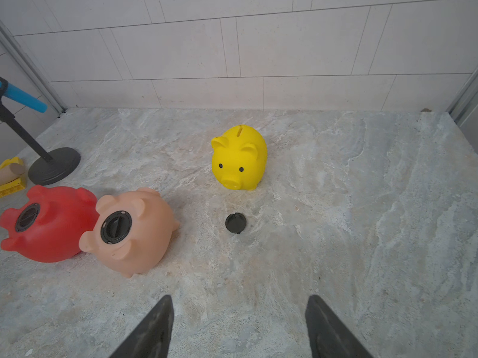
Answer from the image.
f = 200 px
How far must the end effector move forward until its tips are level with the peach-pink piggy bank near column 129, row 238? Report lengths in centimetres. Approximately 14.4 cm.
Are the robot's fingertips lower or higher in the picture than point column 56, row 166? Lower.
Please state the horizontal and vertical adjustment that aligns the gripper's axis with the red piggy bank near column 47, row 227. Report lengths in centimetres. 27.9 cm to the left; 8.8 cm down.
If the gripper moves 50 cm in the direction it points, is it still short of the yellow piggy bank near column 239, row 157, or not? No.
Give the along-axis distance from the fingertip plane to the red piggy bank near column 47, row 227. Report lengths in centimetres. Approximately 17.3 cm.
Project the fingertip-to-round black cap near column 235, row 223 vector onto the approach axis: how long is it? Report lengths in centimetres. Approximately 23.0 cm.
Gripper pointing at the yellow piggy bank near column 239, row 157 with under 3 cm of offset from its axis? Yes.
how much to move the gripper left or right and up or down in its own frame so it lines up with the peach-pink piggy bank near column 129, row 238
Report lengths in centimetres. 14.4 cm to the left; 8.3 cm down.
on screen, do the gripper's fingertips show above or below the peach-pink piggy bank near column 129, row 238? Below.
